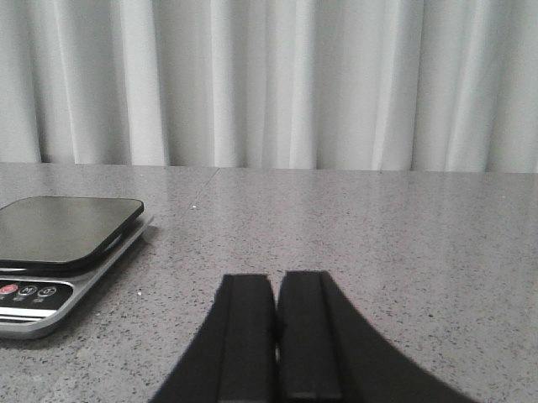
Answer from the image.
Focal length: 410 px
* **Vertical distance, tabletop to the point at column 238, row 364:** 13.1 cm.
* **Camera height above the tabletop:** 18.2 cm.
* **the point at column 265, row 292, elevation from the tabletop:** 13.0 cm.
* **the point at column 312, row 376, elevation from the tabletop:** 12.9 cm.
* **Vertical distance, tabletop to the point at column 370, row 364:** 13.3 cm.
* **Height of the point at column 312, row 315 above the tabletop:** 12.9 cm.
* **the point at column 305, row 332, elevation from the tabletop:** 12.9 cm.
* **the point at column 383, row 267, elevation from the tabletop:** 0.0 cm.
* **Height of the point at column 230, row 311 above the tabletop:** 13.0 cm.
